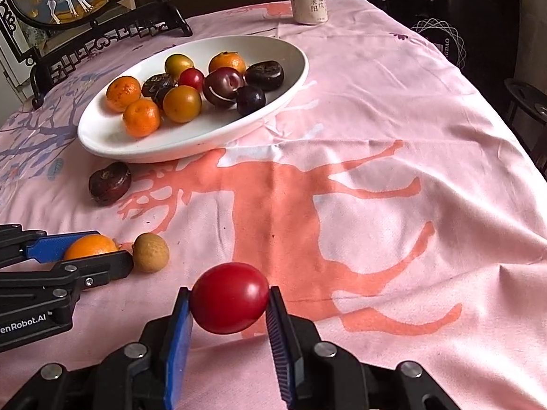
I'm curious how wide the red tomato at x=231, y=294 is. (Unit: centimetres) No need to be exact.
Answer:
Just about 3 centimetres.
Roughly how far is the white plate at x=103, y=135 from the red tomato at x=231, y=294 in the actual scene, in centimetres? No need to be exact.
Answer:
The distance is about 25 centimetres.
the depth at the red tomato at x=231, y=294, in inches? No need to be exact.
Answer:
About 4 inches.
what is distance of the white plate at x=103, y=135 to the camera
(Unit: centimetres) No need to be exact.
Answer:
The depth is 28 centimetres.
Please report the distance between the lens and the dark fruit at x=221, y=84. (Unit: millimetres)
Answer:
243 millimetres, roughly.
